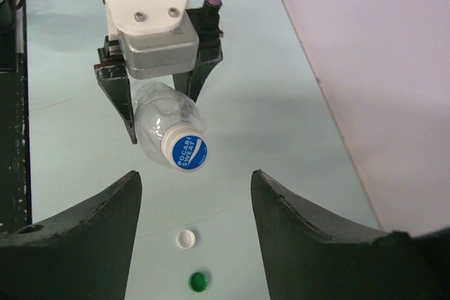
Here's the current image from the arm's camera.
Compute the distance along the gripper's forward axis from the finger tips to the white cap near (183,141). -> 0.04 meters in the pointing direction.
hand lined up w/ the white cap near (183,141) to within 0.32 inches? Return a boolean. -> False
